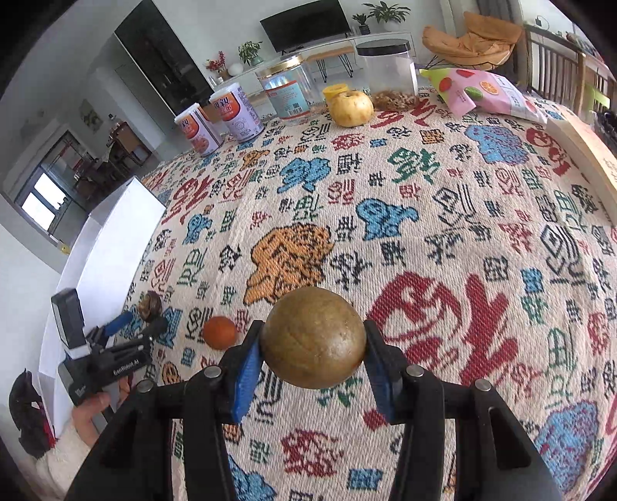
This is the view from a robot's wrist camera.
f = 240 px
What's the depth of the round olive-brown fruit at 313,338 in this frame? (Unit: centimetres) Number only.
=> 9
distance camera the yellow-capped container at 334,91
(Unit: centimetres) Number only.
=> 31
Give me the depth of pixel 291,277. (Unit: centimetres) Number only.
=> 22
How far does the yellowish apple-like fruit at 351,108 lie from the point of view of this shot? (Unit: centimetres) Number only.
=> 28
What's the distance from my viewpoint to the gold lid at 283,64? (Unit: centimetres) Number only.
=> 28
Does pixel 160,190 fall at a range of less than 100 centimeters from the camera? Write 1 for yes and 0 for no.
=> 1
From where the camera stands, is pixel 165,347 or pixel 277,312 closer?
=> pixel 277,312
